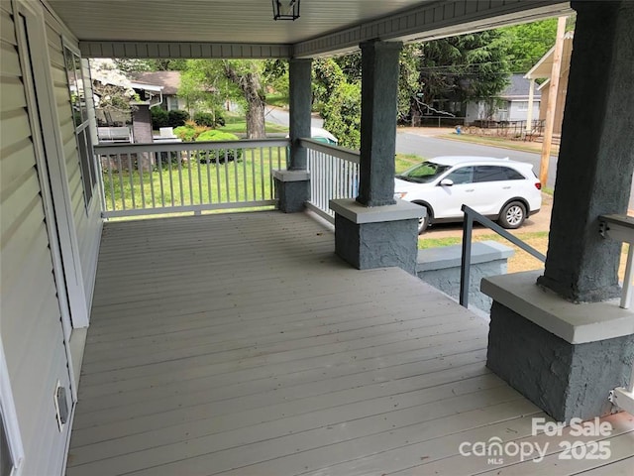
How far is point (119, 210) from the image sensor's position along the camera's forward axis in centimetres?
613

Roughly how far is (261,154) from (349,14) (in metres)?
3.17

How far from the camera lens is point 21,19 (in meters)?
2.52

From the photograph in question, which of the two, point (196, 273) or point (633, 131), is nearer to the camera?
point (633, 131)

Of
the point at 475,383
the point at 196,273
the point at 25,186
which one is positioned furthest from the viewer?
the point at 196,273

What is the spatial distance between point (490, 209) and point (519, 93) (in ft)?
70.9

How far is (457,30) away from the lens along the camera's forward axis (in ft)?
11.4

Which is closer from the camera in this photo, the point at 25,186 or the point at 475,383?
the point at 25,186

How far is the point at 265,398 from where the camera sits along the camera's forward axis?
2551 mm

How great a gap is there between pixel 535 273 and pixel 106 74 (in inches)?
648

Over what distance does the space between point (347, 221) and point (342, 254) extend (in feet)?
1.21

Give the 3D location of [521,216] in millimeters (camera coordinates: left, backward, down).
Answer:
(-3569, -8625, -372)

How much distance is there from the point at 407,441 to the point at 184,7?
10.3 ft

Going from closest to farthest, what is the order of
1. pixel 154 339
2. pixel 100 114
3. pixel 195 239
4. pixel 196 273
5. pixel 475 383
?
pixel 475 383, pixel 154 339, pixel 196 273, pixel 195 239, pixel 100 114

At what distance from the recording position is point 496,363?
271 centimetres

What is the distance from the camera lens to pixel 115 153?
590 cm

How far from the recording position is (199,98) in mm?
18234

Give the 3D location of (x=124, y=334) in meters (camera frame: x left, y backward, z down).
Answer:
(1.27, -3.25, 0.63)

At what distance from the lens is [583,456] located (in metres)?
2.12

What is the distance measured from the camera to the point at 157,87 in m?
18.7

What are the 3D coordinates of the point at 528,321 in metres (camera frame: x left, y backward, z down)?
(-1.04, -2.42, 0.41)

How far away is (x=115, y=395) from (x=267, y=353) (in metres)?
0.87

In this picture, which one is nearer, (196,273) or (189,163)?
(196,273)
